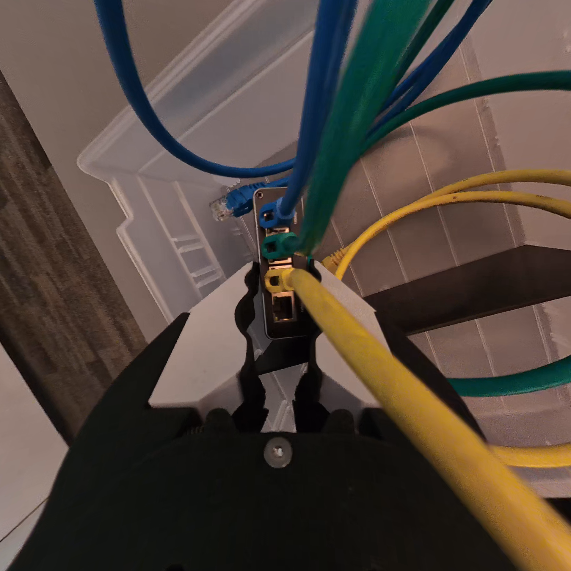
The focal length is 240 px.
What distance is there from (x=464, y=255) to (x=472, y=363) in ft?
0.29

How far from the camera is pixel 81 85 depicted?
0.21 metres

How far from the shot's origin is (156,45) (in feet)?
0.61

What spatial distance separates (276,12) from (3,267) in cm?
225.9

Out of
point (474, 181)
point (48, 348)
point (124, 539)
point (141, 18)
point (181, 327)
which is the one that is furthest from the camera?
point (48, 348)

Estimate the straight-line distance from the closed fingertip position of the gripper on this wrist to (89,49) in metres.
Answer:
0.25

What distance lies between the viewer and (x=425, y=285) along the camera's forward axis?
164mm

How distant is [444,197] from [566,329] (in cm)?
12.9

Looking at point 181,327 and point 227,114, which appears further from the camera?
point 227,114

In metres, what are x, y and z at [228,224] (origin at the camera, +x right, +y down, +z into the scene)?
(-0.047, -0.050, 0.197)

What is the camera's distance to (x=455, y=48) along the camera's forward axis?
111 mm

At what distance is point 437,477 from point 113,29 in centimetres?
11.7

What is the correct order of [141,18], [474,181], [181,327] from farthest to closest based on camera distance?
[141,18]
[474,181]
[181,327]

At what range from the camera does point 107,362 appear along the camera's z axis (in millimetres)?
1480

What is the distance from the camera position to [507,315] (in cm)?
17.4

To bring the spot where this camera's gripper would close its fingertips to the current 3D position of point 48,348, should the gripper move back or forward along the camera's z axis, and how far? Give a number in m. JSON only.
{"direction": "forward", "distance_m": 1.465}

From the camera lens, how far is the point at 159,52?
187mm

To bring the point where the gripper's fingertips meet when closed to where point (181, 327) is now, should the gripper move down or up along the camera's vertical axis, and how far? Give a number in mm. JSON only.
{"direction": "down", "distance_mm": 30}

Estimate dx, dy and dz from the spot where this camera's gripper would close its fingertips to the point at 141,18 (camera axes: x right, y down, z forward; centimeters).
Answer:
(-10.9, -18.9, 3.0)

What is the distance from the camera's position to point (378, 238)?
183 millimetres

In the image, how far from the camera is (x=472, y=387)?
96mm

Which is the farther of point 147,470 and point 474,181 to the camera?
point 474,181

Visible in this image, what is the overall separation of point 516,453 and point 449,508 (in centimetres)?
9.1

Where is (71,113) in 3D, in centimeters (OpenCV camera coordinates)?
(-19.8, -15.9, 22.2)

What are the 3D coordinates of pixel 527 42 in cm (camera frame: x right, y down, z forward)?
(13.5, -13.5, 13.3)

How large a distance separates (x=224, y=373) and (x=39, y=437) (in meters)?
2.59

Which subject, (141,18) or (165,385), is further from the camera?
(141,18)
